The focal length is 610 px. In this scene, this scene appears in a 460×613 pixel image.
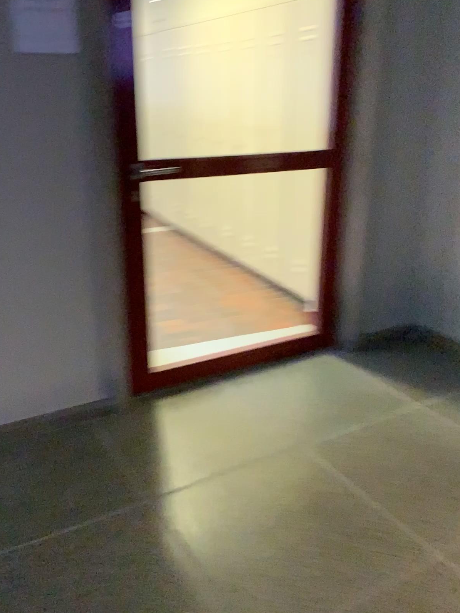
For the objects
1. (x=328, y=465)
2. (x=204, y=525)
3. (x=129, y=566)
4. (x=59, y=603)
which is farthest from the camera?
(x=328, y=465)

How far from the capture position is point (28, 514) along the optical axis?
2110 millimetres

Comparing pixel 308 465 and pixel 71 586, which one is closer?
pixel 71 586

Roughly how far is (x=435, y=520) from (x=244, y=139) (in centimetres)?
333

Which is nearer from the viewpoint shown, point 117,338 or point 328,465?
point 328,465

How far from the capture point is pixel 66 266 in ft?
8.16

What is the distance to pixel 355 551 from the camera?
1942 millimetres

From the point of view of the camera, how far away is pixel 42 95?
2251 millimetres

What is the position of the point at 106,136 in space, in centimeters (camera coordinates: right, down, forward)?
(-48, -66, 238)

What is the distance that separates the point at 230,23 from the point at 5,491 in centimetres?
378

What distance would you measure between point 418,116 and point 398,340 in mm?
1245

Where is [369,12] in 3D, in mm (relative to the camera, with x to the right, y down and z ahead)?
(647, -1369, 2833)

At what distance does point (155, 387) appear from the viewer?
2.96m

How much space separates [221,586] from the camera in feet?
5.95

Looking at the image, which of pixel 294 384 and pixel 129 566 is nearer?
pixel 129 566

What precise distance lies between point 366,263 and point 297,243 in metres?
0.92

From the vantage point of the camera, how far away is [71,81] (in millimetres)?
2283

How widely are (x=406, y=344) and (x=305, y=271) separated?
0.90m

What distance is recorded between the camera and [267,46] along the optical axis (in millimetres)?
4120

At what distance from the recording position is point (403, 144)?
325 cm

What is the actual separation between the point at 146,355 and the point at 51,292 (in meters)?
0.70

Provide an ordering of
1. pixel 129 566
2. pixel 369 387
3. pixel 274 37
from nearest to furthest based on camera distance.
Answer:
1. pixel 129 566
2. pixel 369 387
3. pixel 274 37

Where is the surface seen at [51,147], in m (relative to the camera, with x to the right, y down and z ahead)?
(-0.68, -0.60, 2.32)
